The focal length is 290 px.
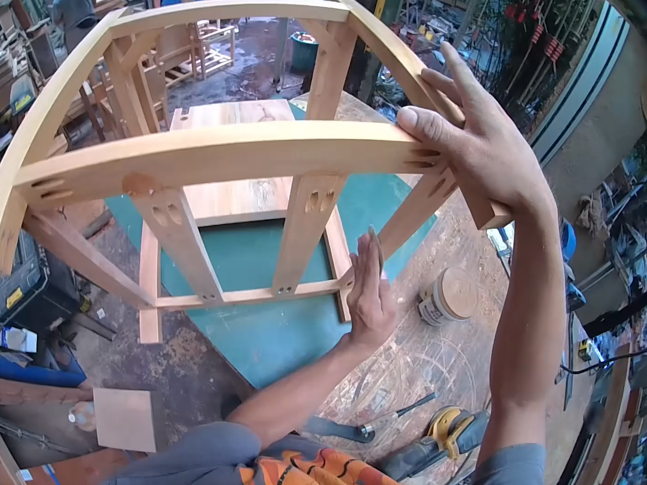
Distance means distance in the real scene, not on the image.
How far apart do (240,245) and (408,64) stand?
46.3cm

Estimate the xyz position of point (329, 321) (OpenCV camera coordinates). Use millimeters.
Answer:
(15, 167, 591)

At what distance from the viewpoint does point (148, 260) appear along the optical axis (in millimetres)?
500

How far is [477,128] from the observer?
7.09 inches

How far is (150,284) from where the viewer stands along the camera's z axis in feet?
1.598

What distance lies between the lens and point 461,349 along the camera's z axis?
65.8 centimetres

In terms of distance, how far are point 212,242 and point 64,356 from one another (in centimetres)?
129.5

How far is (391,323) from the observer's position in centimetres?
39.1

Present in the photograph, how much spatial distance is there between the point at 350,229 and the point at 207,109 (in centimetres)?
56.7

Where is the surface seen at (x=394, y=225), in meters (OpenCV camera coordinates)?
(0.092, -0.021, 0.363)

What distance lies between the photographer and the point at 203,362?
1.218 m

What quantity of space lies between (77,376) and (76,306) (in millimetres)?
470

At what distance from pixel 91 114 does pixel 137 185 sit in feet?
7.944

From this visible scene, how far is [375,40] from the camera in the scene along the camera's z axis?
1.004 feet

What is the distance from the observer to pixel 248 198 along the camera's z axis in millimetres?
574

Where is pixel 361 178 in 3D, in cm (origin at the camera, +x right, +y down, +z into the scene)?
(9.9, -16.0, 70.4)

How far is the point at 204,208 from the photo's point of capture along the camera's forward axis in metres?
0.534

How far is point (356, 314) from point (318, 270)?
0.812ft
